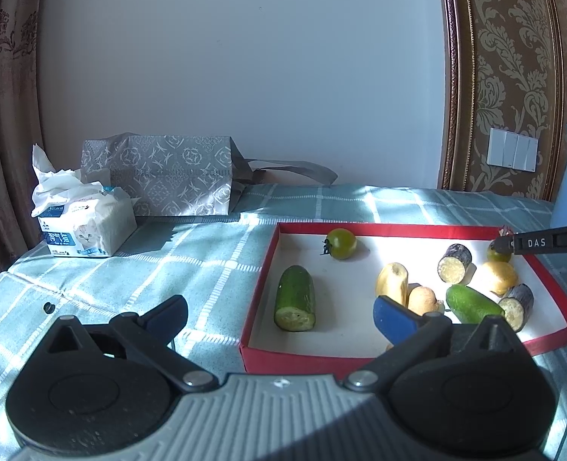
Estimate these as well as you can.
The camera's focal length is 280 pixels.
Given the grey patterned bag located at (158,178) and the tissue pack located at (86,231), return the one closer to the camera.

tissue pack

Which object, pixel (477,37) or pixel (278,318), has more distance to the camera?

pixel (477,37)

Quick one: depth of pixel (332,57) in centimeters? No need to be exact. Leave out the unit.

55

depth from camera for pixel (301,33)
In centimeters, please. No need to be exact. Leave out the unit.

54

